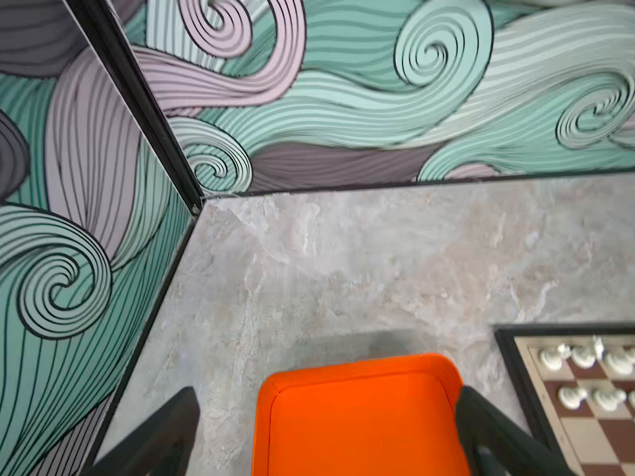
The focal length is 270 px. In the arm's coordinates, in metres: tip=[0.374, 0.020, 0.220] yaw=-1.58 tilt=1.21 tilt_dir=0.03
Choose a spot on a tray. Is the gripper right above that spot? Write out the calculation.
Tray: at (362, 366)
Going straight down, the gripper lands at: (346, 465)
Gap right in the picture ≈ 0.021 m
Gap up in the picture ≈ 0.065 m
Picture right, in the arm's axes = (cos(yaw), sin(yaw)) = (cos(-1.58), sin(-1.58)) = (-0.009, -1.000)
Picture up, in the arm's axes = (-sin(yaw), cos(yaw)) = (1.000, -0.009)
Move = gap right · picture right + gap up · picture up = 0.021 · (-0.009, -1.000) + 0.065 · (1.000, -0.009) = (0.065, -0.022) m
Goal = tip + move = (0.374, 0.020) + (0.065, -0.022) = (0.439, -0.002) m
Length of the move = √(0.065² + (-0.022)²) = 0.069 m
Lined up (within 0.02 m)? 0.069 ≥ 0.02, so no
